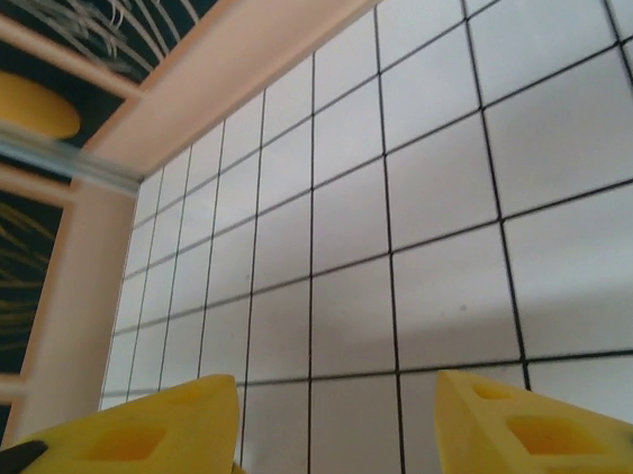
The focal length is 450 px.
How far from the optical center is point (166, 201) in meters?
0.775

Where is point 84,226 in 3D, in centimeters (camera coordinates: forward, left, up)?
(86.6, 44.9, 2.1)

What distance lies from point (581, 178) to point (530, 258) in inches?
2.47

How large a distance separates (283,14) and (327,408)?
46.8 cm

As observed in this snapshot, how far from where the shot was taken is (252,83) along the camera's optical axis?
66.4cm

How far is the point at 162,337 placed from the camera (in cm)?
65.0

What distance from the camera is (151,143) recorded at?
833mm

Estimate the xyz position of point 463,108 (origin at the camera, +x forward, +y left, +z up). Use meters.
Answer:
(0.372, -0.125, 0.109)

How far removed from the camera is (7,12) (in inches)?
22.57

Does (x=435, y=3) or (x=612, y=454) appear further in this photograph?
(x=435, y=3)

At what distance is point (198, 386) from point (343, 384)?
0.321 metres

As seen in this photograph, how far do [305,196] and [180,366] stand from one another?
0.290 meters

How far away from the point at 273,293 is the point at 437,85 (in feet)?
0.884

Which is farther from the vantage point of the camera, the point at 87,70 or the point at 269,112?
the point at 87,70

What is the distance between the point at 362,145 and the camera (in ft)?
1.478

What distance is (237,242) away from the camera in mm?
571

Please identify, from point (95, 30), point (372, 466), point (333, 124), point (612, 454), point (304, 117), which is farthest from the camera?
point (95, 30)

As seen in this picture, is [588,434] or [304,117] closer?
[588,434]

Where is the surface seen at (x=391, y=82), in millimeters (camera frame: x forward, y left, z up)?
(443, -76, 156)

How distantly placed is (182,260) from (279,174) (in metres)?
0.228

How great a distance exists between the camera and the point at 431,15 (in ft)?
1.409

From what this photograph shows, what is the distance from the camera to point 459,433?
77mm

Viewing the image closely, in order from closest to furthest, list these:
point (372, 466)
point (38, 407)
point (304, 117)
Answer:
point (372, 466)
point (304, 117)
point (38, 407)
